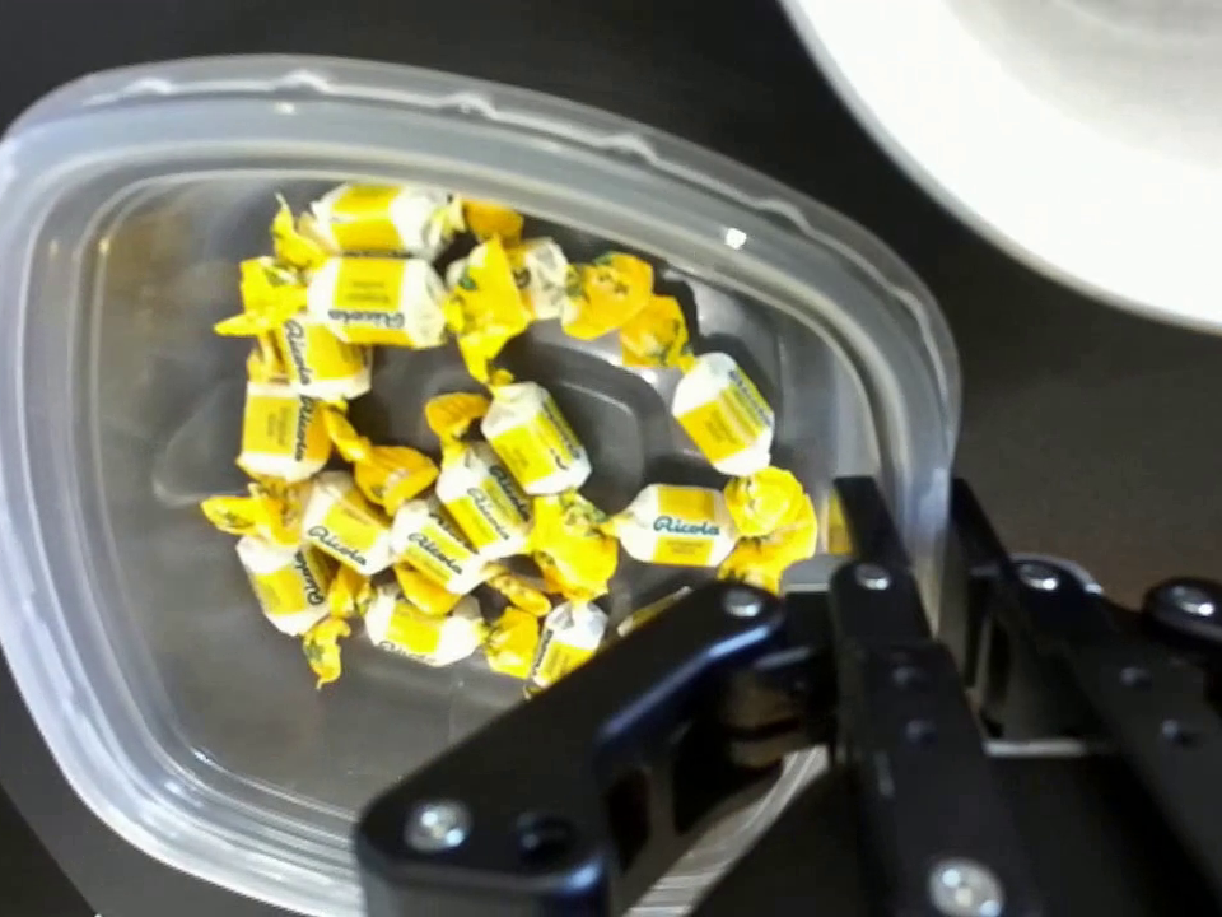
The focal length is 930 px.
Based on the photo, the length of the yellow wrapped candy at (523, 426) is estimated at 2.5 cm.
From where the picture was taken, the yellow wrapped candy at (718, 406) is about 19.0 cm away.
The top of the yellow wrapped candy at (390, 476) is 1.9 cm above the work surface.
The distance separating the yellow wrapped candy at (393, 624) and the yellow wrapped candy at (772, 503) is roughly 9.5 cm.
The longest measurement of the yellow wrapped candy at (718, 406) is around 2.6 cm.
